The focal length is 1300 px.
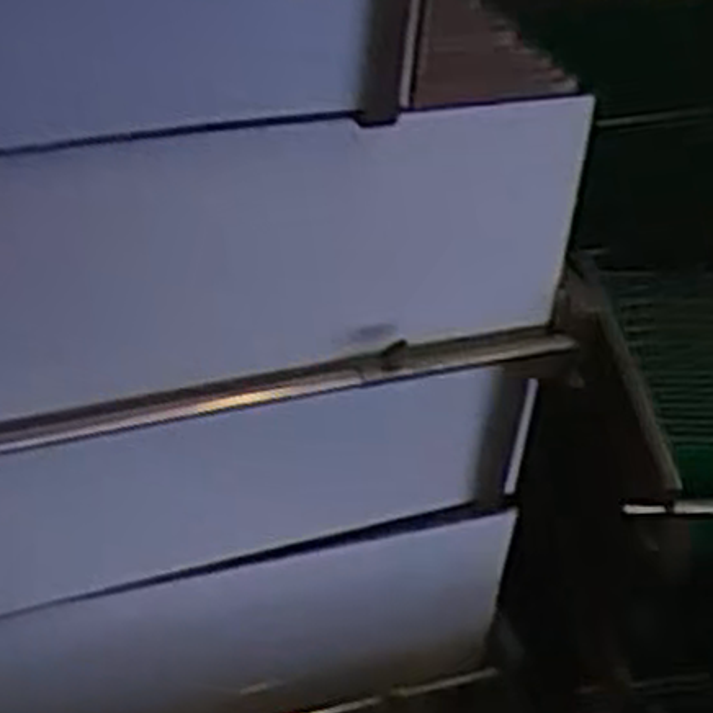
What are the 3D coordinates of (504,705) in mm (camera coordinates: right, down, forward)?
(147, 346, 1275)

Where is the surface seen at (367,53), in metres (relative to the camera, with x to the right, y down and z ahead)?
(0.006, -0.181, 0.785)

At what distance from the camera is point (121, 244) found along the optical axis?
0.834 metres

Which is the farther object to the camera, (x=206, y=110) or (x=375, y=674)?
(x=375, y=674)

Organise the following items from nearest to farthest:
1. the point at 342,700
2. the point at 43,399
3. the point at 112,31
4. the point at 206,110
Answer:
the point at 112,31, the point at 206,110, the point at 43,399, the point at 342,700

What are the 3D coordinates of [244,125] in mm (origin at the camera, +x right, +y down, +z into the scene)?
(-68, -141, 802)

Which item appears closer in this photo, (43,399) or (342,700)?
(43,399)

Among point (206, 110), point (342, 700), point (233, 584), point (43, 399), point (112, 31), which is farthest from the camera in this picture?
point (342, 700)

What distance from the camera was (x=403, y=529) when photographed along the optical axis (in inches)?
44.56

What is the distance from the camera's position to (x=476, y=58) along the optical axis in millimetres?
974

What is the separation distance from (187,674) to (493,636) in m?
0.298

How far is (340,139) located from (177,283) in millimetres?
147

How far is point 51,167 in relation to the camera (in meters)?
0.758

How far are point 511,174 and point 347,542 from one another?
35.6cm

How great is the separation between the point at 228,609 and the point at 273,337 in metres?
0.298

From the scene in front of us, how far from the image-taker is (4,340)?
32.96 inches

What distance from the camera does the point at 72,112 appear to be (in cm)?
73.6

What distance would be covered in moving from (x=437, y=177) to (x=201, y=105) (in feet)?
0.615

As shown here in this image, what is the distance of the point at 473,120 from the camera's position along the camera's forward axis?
0.875 m

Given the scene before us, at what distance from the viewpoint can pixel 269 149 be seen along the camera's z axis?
82.3cm

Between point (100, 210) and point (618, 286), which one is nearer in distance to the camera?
point (100, 210)

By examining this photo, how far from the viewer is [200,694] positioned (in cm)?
118.5

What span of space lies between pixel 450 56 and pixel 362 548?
42.6cm
